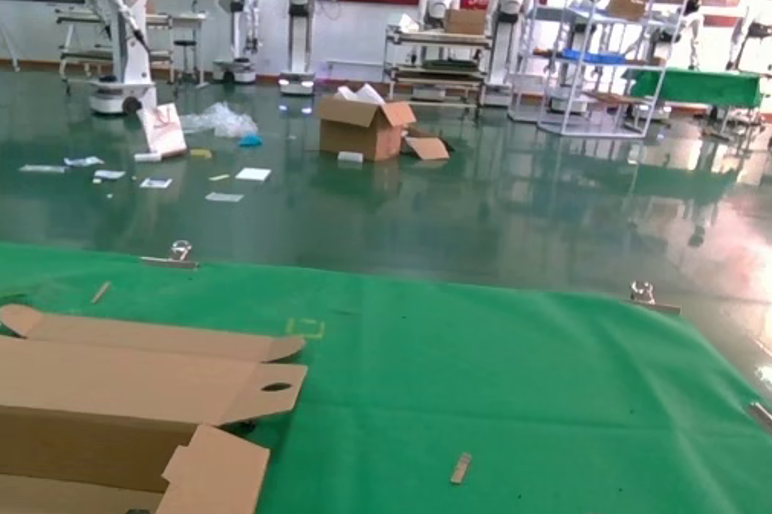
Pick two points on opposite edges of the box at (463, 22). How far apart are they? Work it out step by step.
Physical span ~ 35.6 cm
Endpoints: (445, 22), (485, 22)
Span in the image = 485 - 445 = 40 px
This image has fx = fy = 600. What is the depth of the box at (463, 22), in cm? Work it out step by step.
Depth = focal length * physical span / span in the image = 600 * 35.6 / 40 = 534.0 cm
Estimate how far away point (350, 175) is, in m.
3.715
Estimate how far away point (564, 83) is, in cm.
536.2
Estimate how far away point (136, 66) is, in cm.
462.3
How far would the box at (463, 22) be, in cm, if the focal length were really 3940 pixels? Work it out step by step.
Depth = focal length * physical span / span in the image = 3940 * 35.6 / 40 = 3506.6 cm
